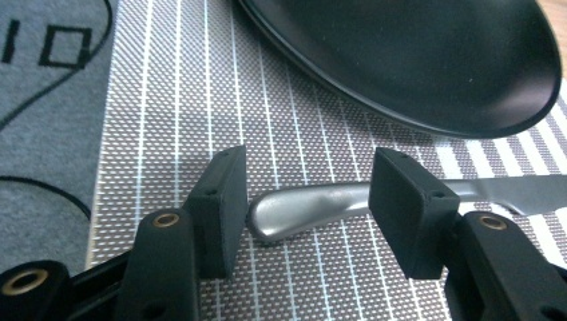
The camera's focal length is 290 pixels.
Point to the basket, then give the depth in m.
I can't see the basket here.
is the camera less than 0.21 m away from the striped placemat at (x=166, y=100)
Yep
Where in the image do you see the black plate, and how far from the camera (in m)?
(x=429, y=60), 0.170 m
